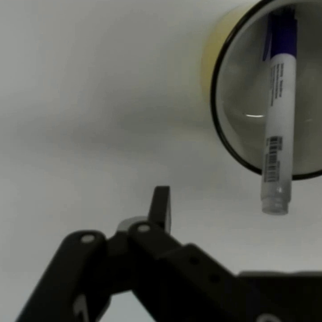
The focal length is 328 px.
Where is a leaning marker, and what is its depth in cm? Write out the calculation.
Pixel: (281, 112)
Endpoints: (267, 112), (294, 112)
Apparent span = 294 − 267 = 27 px
True span ≈ 1.4 cm
Distance from the camera = focal length × true span ÷ apparent span = 328 × 1.4 ÷ 27 = 17.0 cm
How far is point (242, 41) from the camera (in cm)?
22.7
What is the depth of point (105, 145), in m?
0.254
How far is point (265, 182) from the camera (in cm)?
16.4
